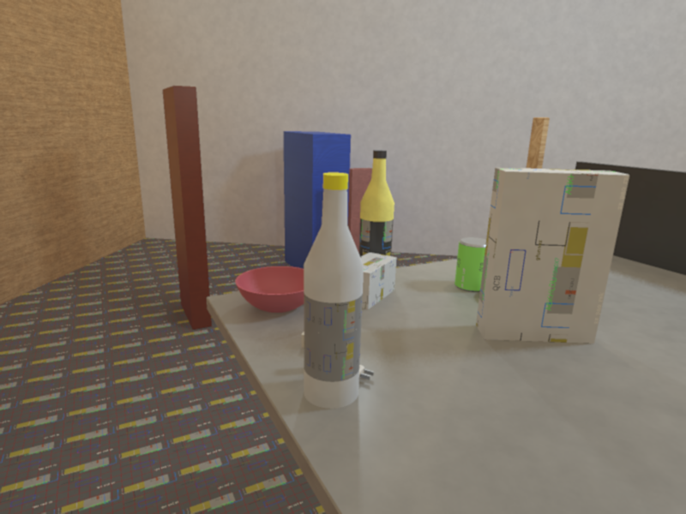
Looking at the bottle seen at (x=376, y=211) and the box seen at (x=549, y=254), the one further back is the bottle.
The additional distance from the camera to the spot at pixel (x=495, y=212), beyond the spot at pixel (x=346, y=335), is nineteen centimetres.
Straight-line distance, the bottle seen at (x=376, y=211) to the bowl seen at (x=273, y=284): twenty-eight centimetres.
